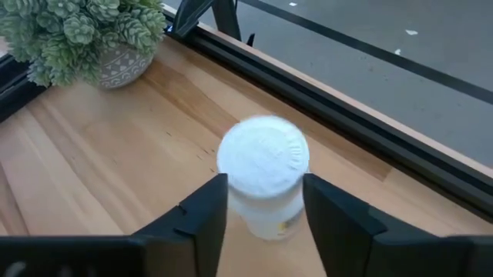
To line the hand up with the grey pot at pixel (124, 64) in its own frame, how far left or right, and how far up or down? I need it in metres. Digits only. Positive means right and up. [-0.132, 0.040]
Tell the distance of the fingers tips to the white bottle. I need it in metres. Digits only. 0.015
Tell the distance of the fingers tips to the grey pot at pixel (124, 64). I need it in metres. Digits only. 0.213
